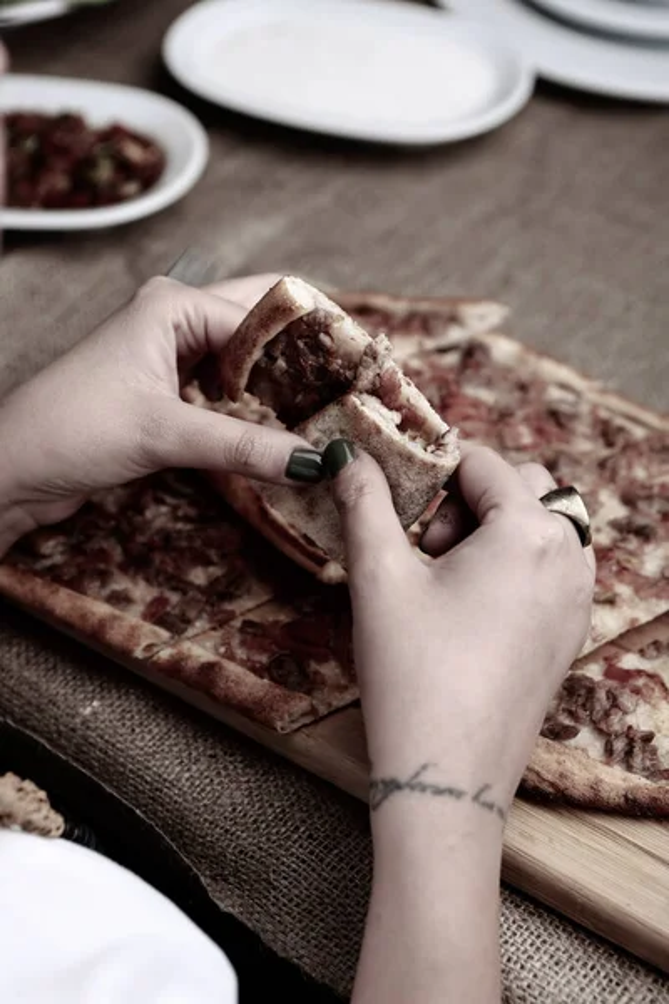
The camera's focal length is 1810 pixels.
Q1. The silver ring is how far from the camera?
A1. about 61.4 cm

Q2. Which one's nearer, the spot at x=415, y=792 or the spot at x=318, y=835?
A2. the spot at x=415, y=792

Q3. The spot at x=273, y=800 and the silver ring at x=571, y=511: distance?
A3. about 14.6 cm

Q4. I need the actual distance from the spot at x=318, y=835 to the spot at x=415, y=792, not the on-screen one.
A4. about 9.2 cm

Q5. What's the distance from my viewpoint to the spot at x=519, y=845?
A5. about 60.3 cm

Q6. what is distance of the spot at x=273, y=800 to the camera
A6. about 63.7 cm

